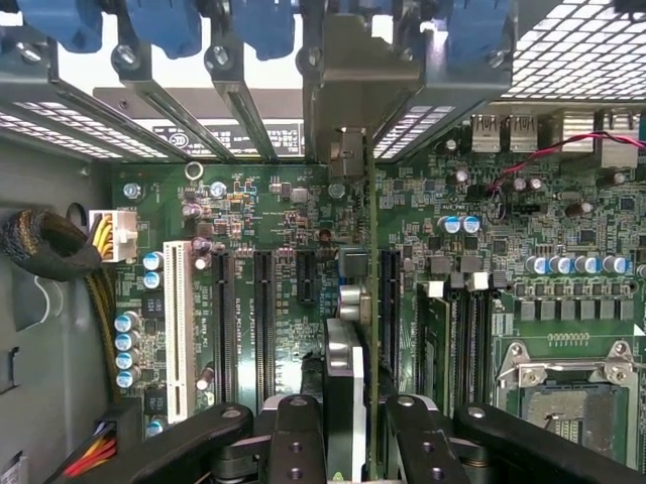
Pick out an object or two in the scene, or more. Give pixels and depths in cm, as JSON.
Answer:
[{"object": "gpu", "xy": [348, 379], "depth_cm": 11.4}, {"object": "motherboard", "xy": [274, 217], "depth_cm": 19.6}]

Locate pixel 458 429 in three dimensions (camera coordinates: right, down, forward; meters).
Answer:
(0.034, 0.045, 0.097)

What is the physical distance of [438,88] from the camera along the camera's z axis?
90 mm

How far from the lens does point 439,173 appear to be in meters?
0.198

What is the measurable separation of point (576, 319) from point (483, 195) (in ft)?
0.269

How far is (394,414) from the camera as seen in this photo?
0.099 meters

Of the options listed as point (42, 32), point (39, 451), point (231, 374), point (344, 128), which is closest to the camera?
point (42, 32)

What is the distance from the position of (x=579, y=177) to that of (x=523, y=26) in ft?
0.422

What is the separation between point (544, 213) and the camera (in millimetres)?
196

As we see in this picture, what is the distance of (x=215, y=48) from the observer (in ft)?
0.278

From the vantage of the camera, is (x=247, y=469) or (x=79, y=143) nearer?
(x=247, y=469)

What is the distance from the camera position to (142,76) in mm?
87

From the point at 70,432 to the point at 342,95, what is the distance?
177mm

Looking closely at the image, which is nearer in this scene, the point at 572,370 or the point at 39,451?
the point at 39,451

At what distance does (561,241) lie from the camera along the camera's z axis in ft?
0.658

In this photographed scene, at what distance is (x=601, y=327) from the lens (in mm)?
203

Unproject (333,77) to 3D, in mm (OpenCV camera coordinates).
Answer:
(3, -39, 92)

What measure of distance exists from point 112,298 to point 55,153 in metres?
0.072
